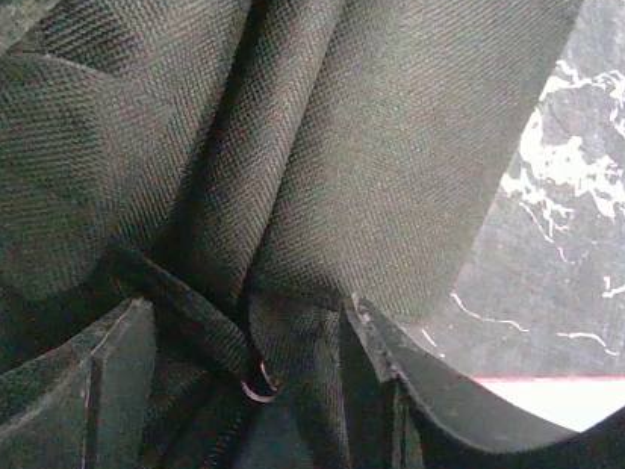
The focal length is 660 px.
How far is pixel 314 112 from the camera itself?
139 mm

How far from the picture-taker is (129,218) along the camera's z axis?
13.1 centimetres

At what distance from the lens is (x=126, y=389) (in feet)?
0.38

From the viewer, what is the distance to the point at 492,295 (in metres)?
0.31

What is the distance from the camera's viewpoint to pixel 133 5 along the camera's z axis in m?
0.11

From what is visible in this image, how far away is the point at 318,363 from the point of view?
0.502ft

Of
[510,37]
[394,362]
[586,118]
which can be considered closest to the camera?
[394,362]

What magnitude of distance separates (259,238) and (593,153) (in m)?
0.25

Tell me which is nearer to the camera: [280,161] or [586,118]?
[280,161]

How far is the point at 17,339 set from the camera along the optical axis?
0.13 metres

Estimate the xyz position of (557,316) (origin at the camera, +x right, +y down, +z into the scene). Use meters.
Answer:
(0.122, 0.041, 0.334)

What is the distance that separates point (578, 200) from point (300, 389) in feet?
0.76

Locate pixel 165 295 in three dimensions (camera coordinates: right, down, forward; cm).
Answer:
(-3.2, 1.3, 14.1)

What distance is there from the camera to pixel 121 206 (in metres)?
0.13

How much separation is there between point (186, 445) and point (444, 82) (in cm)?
10.9

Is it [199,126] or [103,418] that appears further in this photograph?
[199,126]

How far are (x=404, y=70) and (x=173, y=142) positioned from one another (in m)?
0.05

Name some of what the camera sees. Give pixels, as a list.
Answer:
- ring [256,385]
